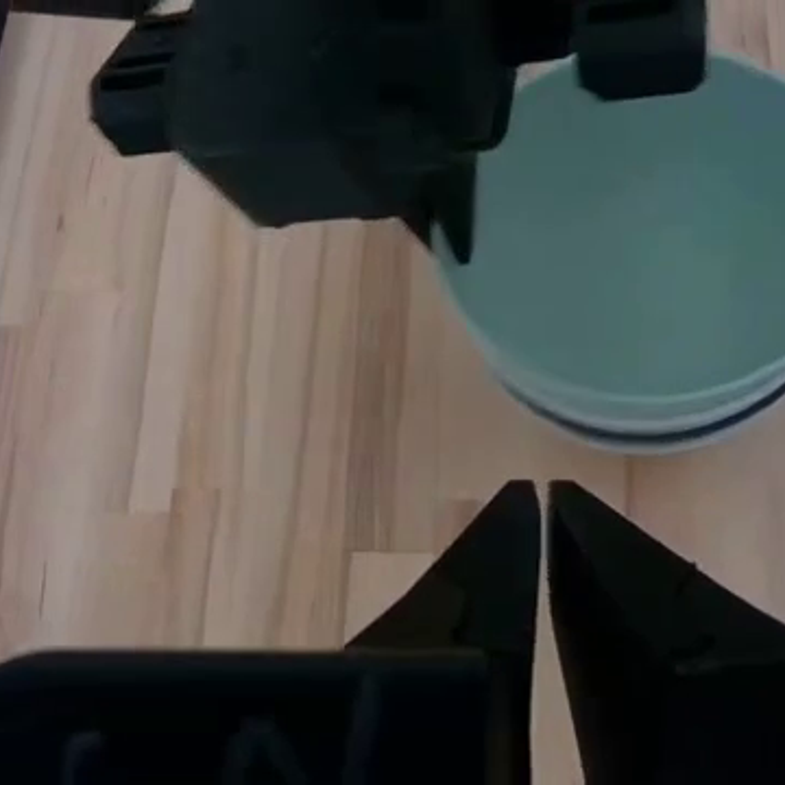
Given the wrist camera frame, should the end effector be moved up or down to point directly at the mint green bowl located at [659, 230]?
a. down
b. up
b. up
How far is the mint green bowl located at [659, 230] in front of your fingers, counting only the direction they point?
a. 19.8 centimeters
b. 11.2 centimeters
a. 19.8 centimeters
Quick one: is the mint green bowl located at [659, 230] leftward of the tool tip?
a. No
b. Yes
a. No
